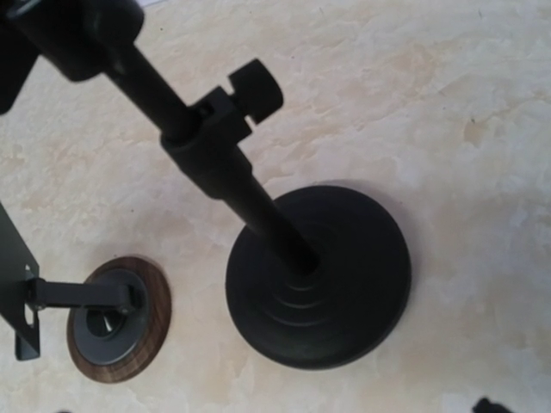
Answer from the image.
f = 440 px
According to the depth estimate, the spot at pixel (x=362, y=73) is 32.2cm from the camera.
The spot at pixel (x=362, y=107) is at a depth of 30.8cm.
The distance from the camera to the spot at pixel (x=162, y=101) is 12.6cm.
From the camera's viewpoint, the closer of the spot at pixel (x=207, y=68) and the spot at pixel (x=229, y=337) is the spot at pixel (x=229, y=337).
